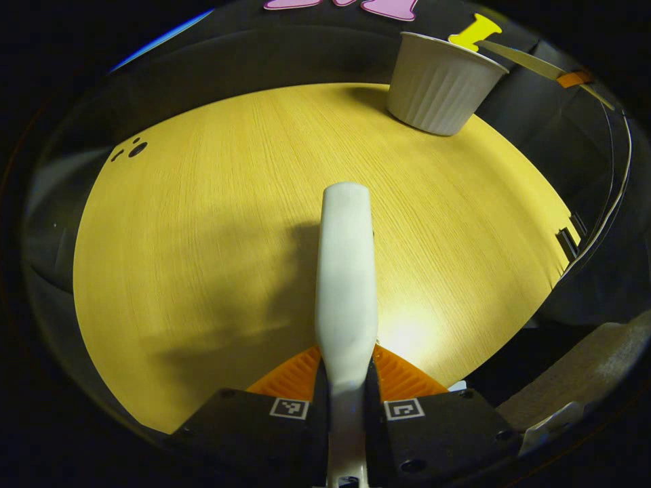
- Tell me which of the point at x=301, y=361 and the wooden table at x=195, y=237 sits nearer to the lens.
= point at x=301, y=361
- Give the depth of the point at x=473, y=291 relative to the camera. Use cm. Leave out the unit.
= 19.8
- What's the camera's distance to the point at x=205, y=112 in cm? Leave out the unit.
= 33.7
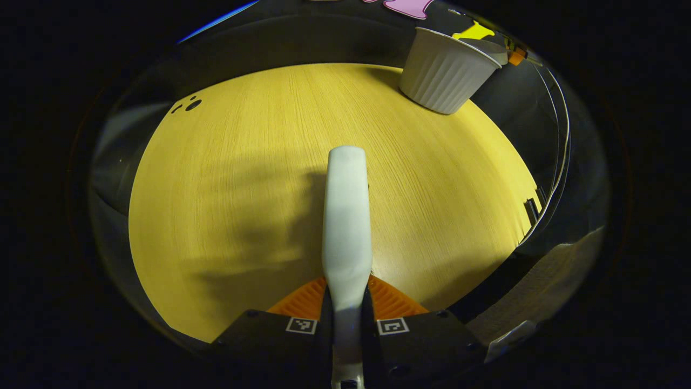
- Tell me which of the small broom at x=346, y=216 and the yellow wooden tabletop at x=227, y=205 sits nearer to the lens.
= small broom
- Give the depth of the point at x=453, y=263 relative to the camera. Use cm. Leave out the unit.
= 18.5
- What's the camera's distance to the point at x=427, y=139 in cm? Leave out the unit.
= 27.5
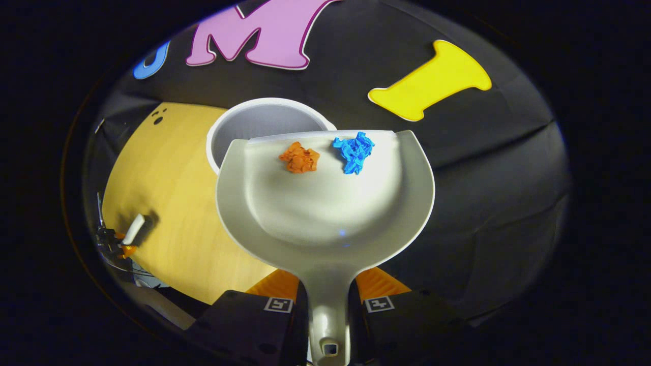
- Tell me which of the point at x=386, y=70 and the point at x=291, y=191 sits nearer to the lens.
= point at x=291, y=191
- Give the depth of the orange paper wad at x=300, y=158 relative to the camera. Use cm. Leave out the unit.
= 16.1
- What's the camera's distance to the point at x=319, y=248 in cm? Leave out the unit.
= 13.7
